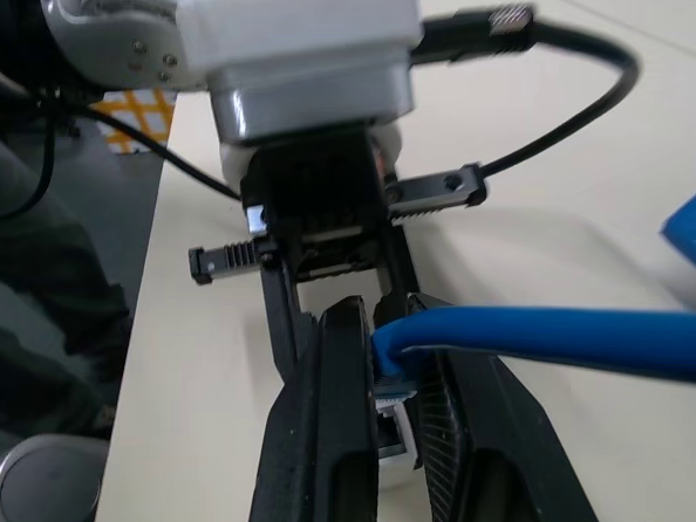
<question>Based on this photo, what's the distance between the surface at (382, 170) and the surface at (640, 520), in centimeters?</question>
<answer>About 13 cm apart.</answer>
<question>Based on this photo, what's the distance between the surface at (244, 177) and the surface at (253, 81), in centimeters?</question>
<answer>About 6 cm apart.</answer>
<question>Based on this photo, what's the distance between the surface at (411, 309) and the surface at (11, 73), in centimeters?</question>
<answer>About 19 cm apart.</answer>
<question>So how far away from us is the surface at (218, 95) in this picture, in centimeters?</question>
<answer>Approximately 9 cm.</answer>
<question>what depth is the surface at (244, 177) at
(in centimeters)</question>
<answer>Looks like 14 cm.</answer>
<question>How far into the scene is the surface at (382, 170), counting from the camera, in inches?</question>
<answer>The camera is 6 in from the surface at (382, 170).</answer>
